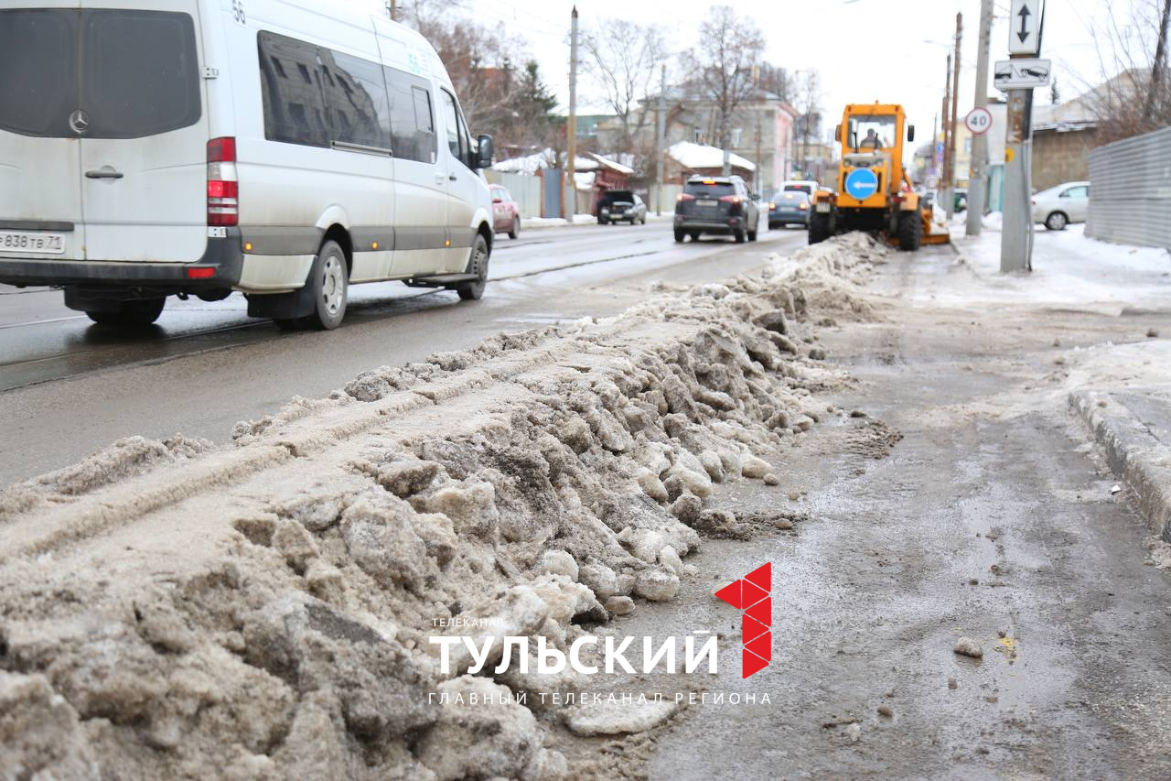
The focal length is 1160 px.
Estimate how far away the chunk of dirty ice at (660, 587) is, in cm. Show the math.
Edges: (635, 584), (680, 584)
Actual size ≈ 15.7 cm
Apparent size = 680 − 635 = 45 px
Depth = focal length × actual size / apparent size = 1160 × 15.7 / 45 = 404.7 cm
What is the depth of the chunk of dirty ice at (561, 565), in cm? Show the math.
Edges: (540, 558), (579, 568)
Actual size ≈ 13.7 cm
Apparent size = √((579 − 540)² + (568 − 558)²) = 40 px
Depth = focal length × actual size / apparent size = 1160 × 13.7 / 40 = 397.3 cm
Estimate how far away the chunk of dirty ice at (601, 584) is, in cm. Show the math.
Edges: (579, 578), (617, 578)
Actual size ≈ 13.1 cm
Apparent size = 617 − 579 = 38 px
Depth = focal length × actual size / apparent size = 1160 × 13.1 / 38 = 399.9 cm
